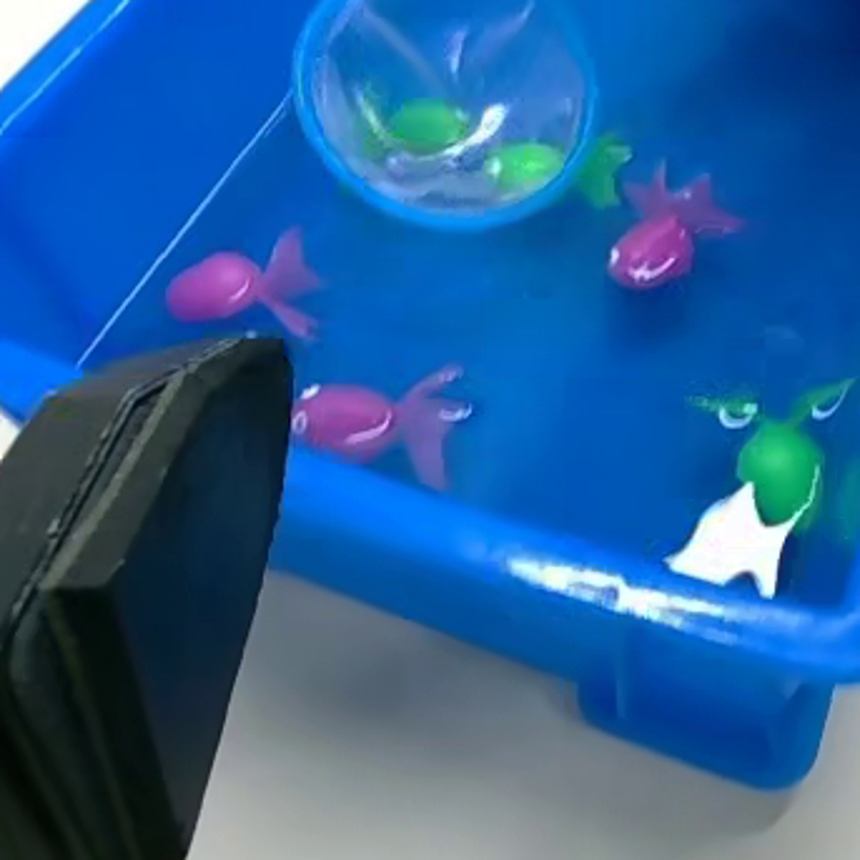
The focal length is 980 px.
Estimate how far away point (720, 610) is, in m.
0.14
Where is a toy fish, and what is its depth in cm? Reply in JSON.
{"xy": [650, 256], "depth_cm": 23.2}
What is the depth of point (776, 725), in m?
0.18
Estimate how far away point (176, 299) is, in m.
0.23
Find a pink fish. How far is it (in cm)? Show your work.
Position in the image: (344, 419)
Opposite edges: (317, 386), (448, 428)
Span in pixels = √((448 − 317)² + (428 − 386)²) = 138 px
Real span ≈ 3.1 cm
Distance from the camera = focal length × real span / span in pixels = 980 × 3.1 / 138 = 22.0 cm
